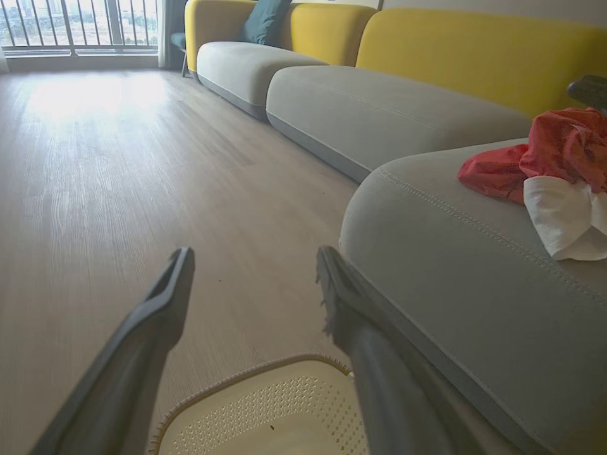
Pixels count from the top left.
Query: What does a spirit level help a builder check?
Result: It helps check whether a surface is perfectly horizontal or vertical.
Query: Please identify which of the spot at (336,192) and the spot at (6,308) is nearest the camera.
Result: The spot at (6,308)
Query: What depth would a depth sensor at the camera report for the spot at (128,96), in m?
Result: 2.09 m
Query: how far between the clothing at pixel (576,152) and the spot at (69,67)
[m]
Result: 3.70 m
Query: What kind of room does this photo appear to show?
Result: It appears to be a living room with a long sofa beside a large window or balcony.
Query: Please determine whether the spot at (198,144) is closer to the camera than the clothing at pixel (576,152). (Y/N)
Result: N
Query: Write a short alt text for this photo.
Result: A gripper reaches over a pale basket beside a grey and yellow sofa with red and white fabric lying on it.
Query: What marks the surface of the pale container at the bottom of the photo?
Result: It is dotted with many small holes.
